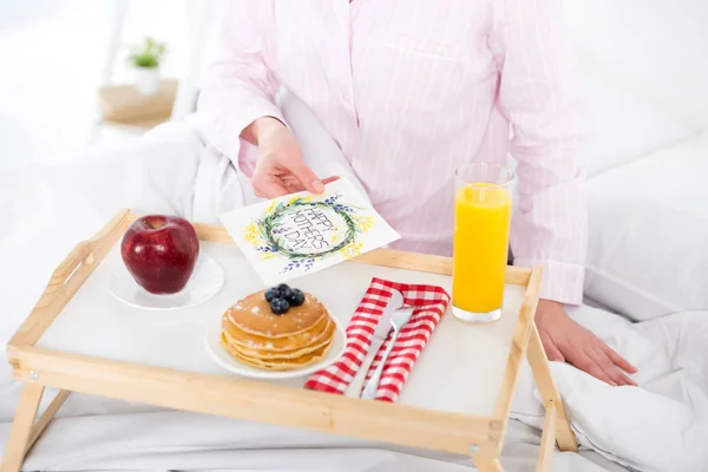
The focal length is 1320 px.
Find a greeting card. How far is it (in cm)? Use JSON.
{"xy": [307, 231], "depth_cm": 148.1}
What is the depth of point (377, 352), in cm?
131.6
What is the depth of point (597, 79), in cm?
196.0
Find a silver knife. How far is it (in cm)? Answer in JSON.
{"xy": [375, 342], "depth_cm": 133.2}
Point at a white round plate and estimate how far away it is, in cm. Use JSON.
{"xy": [263, 373], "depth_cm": 126.6}
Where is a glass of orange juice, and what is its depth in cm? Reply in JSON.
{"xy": [480, 240], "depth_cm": 132.8}
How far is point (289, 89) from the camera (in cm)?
182.1
